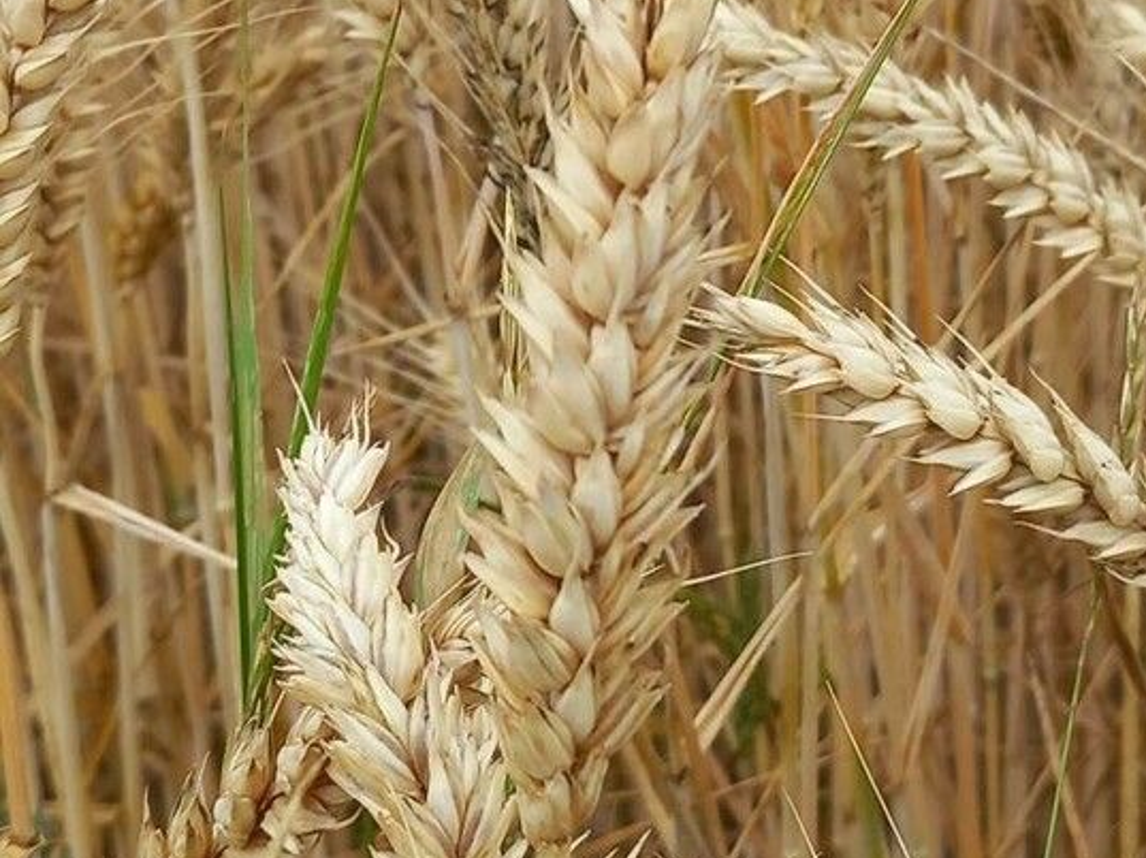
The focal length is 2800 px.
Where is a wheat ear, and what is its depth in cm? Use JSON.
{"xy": [598, 408], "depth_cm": 25.9}
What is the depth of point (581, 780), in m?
0.270
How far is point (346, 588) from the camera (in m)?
0.301
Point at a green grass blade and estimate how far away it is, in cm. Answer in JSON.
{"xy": [246, 449], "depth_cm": 35.1}
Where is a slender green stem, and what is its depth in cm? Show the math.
Pixel: (323, 327)
Edges: (252, 698), (400, 13)
Apparent span = sqrt((400 - 252)^2 + (698 - 13)^2) = 701 px
Physical span: about 8.4 cm
Distance = focal length * physical span / apparent span = 2800 * 8.4 / 701 = 33.6 cm
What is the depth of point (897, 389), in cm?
33.5
